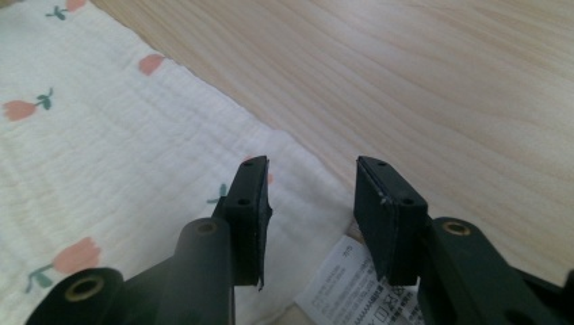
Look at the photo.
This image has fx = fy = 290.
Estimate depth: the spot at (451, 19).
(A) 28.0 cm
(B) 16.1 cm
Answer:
B
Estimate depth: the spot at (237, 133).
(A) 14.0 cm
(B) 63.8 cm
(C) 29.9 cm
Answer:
A
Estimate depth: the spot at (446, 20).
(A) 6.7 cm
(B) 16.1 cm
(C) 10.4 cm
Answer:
B
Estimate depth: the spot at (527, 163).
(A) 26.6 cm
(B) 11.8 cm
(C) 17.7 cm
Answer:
B
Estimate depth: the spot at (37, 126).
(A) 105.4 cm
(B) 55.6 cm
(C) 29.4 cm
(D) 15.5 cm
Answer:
D
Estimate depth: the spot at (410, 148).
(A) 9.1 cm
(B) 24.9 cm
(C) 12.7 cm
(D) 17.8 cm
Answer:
C
